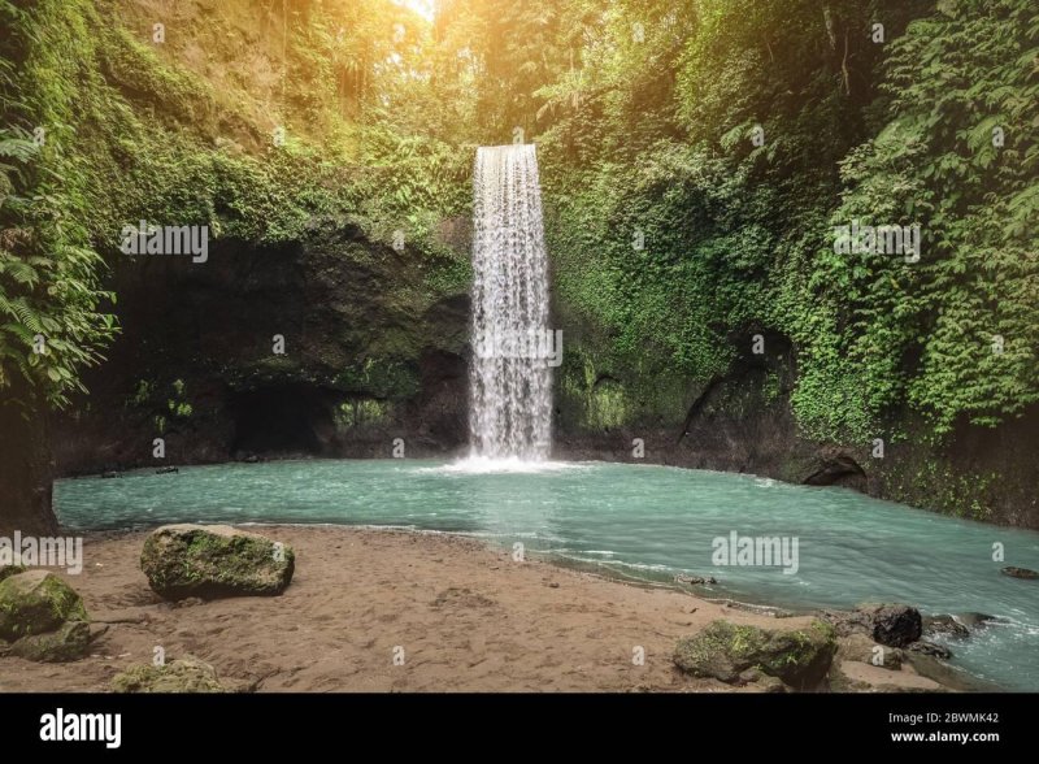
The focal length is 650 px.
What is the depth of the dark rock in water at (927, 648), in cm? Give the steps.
Endpoints: (910, 644), (953, 655)
Physical span ≈ 34.1 cm
Span in pixels = sqrt((953 - 910)^2 + (655 - 644)^2) = 44 px
Distance = focal length * physical span / span in pixels = 650 * 34.1 / 44 = 503.8 cm
